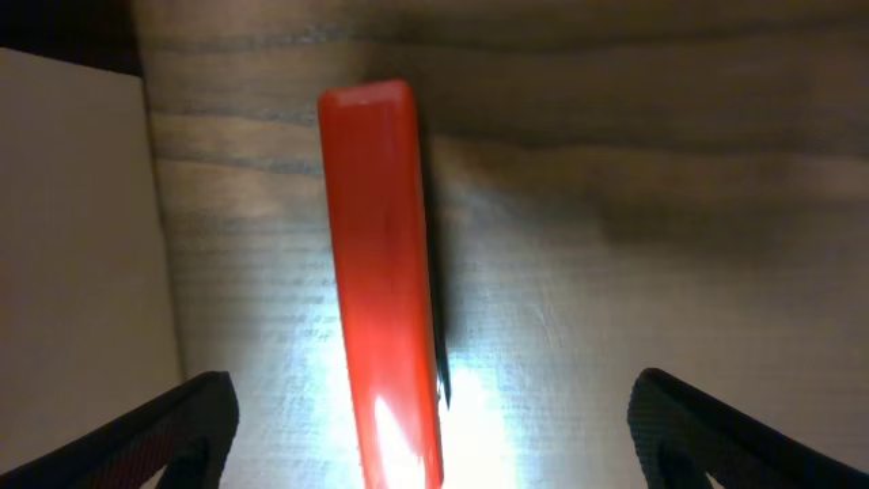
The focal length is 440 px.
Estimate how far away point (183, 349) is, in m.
0.150
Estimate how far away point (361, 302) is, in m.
0.107
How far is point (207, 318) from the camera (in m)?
0.146
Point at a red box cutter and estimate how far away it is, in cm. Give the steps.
Pixel: (370, 136)
Opposite edges: (339, 290), (428, 283)
Size in pixels = √((428 − 339)² + (290 − 283)²) = 89 px
Real size ≈ 2.2 cm
Depth = focal length × real size ÷ size in pixels = 440 × 2.2 ÷ 89 = 10.9 cm
